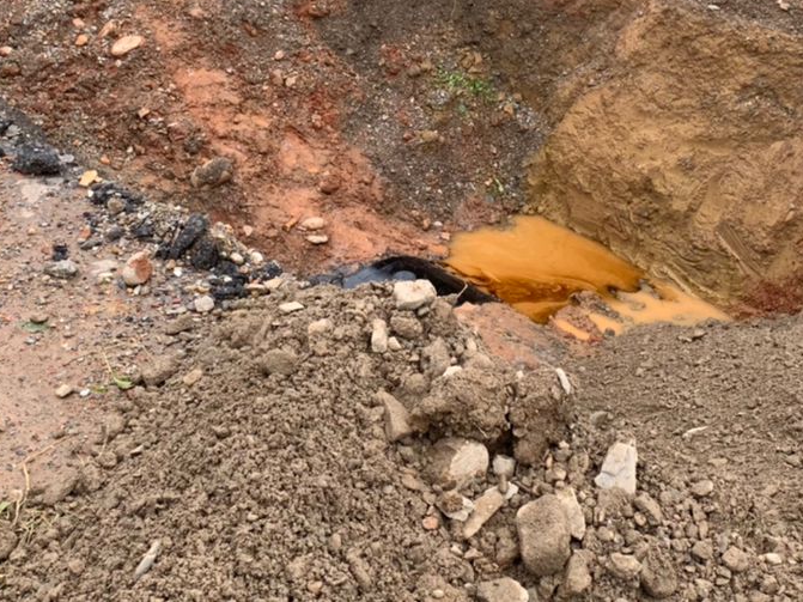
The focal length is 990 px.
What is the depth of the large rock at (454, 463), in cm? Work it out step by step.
Endpoints: (427, 463), (489, 463)
Physical size ≈ 20.4 cm
Size in pixels = 489 − 427 = 62 px
Distance from the camera = focal length × physical size / size in pixels = 990 × 20.4 / 62 = 325.7 cm
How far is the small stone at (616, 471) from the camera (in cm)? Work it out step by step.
Endpoints: (620, 441), (621, 493)
Physical size ≈ 18.0 cm
Size in pixels = √((621 − 620)² + (493 − 441)²) = 52 px
Distance from the camera = focal length × physical size / size in pixels = 990 × 18.0 / 52 = 342.7 cm
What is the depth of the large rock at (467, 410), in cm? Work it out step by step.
Endpoints: (409, 408), (509, 408)
Physical size ≈ 32.9 cm
Size in pixels = 509 − 409 = 100 px
Distance from the camera = focal length × physical size / size in pixels = 990 × 32.9 / 100 = 325.7 cm
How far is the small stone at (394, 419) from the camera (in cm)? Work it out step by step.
Endpoints: (387, 392), (399, 441)
Physical size ≈ 16.9 cm
Size in pixels = √((399 − 387)² + (441 − 392)²) = 50 px
Distance from the camera = focal length × physical size / size in pixels = 990 × 16.9 / 50 = 334.6 cm
